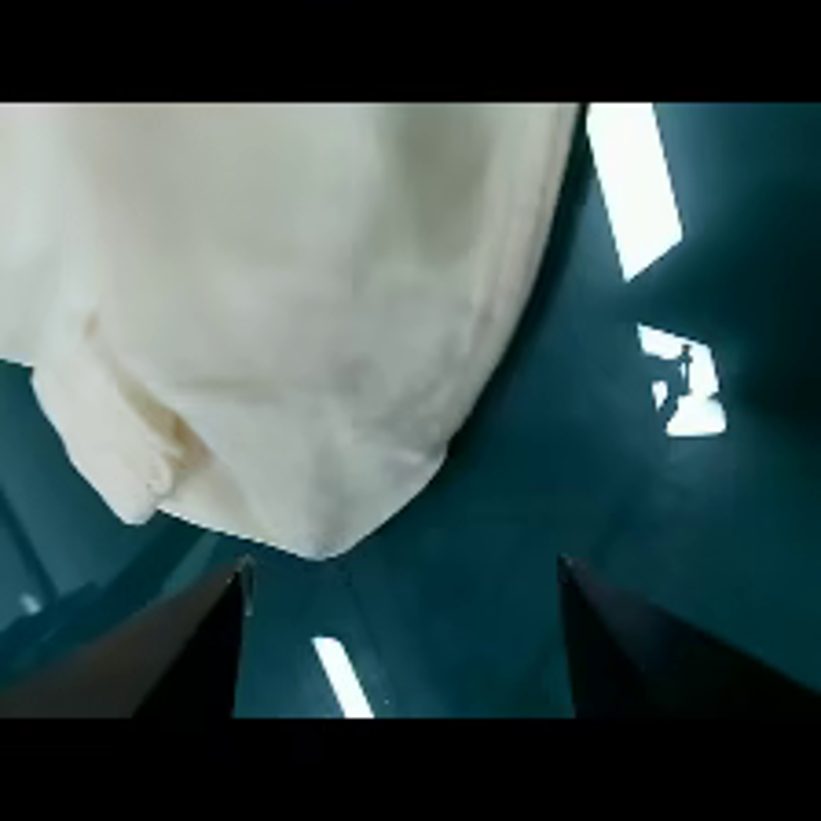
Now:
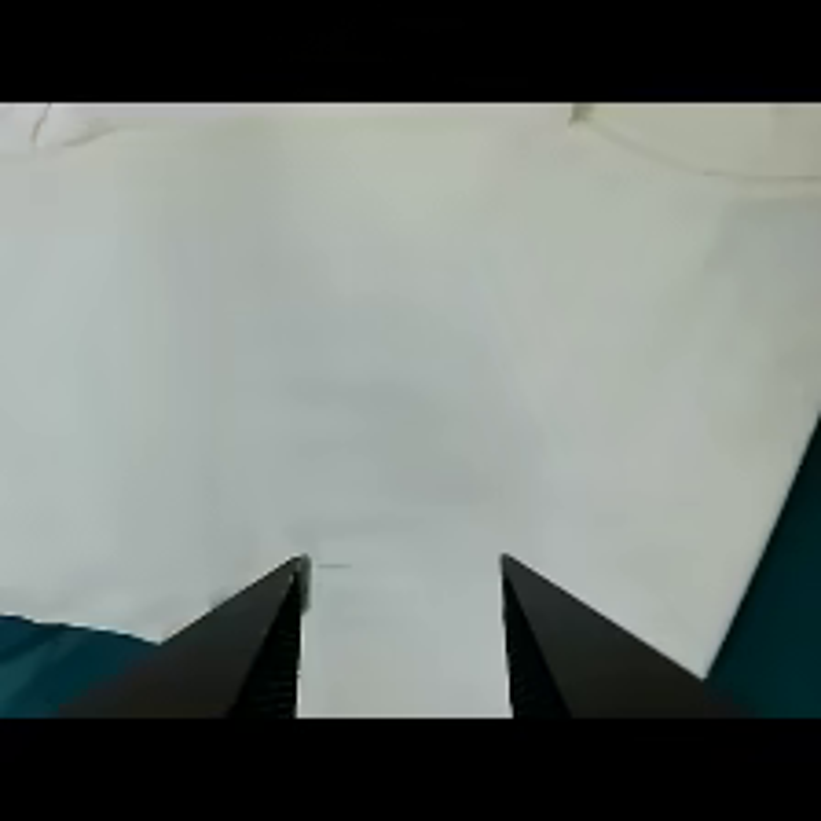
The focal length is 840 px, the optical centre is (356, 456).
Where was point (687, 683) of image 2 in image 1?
on the gripper
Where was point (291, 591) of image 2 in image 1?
on the gripper
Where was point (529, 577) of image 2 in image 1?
on the gripper
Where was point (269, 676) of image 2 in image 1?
on the gripper
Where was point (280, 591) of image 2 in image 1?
on the gripper
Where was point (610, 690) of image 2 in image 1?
on the gripper
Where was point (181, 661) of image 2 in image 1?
on the gripper
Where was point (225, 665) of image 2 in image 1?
on the gripper
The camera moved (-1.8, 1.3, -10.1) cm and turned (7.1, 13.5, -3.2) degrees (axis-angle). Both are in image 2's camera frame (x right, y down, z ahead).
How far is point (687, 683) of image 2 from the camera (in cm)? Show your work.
Match in image 1: it moves with the camera, so can't triangulate
Depth by eye ≈ 10.9 cm
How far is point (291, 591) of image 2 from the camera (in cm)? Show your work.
Match in image 1: it moves with the camera, so can't triangulate
Depth by eye ≈ 14.9 cm
